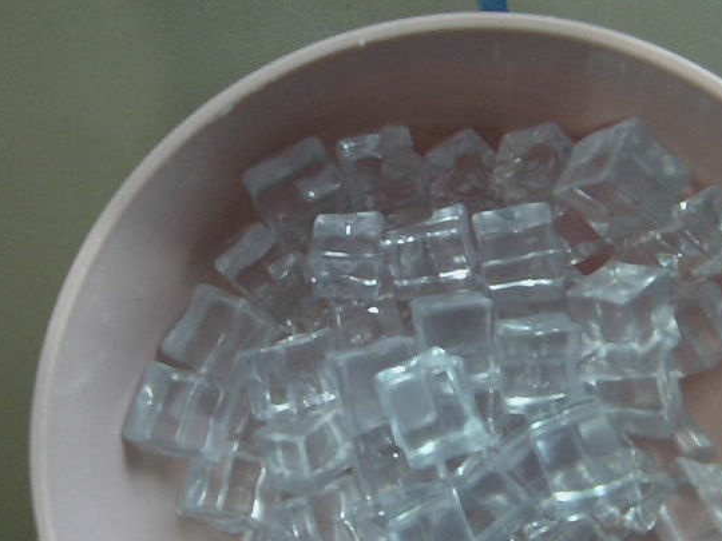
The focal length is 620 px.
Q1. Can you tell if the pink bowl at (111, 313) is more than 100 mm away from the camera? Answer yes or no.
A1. Yes

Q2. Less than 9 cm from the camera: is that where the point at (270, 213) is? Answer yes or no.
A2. No

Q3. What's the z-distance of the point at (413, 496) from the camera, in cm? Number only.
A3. 17.5

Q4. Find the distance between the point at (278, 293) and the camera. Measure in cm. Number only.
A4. 19.0

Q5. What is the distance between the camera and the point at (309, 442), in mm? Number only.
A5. 184

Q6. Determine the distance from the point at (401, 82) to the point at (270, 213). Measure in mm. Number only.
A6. 51

